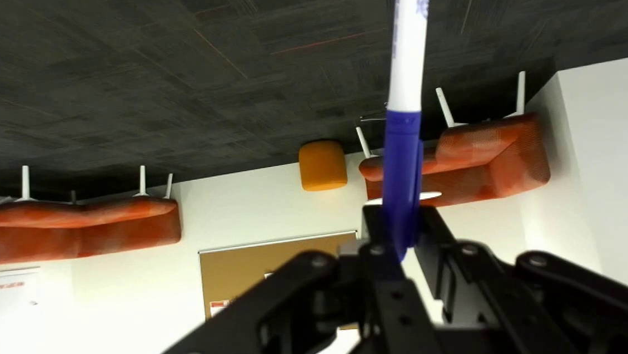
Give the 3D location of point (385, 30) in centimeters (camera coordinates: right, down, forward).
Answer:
(37.1, -75.9, 212.7)

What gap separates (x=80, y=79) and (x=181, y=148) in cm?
171.7

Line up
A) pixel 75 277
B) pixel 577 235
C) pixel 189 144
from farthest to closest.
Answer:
pixel 75 277 → pixel 189 144 → pixel 577 235

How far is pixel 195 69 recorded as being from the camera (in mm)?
2275

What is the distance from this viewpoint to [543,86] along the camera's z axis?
3317 mm

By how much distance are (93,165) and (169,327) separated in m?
2.121

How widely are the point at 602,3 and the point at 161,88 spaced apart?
2.447 metres

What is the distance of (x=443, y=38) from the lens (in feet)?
7.559

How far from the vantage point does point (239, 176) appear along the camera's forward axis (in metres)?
5.018

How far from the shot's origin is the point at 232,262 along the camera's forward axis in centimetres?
490.2

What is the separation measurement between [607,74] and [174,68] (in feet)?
9.725

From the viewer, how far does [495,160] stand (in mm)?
3692

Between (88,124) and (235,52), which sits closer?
(235,52)

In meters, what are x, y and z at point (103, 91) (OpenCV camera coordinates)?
(-1.223, -0.496, 2.419)

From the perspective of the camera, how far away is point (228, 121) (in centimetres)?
327.3

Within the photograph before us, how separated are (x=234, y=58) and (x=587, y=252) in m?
2.810

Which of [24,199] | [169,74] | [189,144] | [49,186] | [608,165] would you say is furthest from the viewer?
[49,186]

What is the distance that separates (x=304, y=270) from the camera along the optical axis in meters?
0.116

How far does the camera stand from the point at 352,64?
2511 mm

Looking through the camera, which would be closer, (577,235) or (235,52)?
(235,52)

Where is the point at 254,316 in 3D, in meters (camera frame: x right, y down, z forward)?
(-0.014, 0.033, 0.096)

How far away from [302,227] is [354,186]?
77.3 centimetres

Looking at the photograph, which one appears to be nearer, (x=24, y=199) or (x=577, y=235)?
(x=577, y=235)
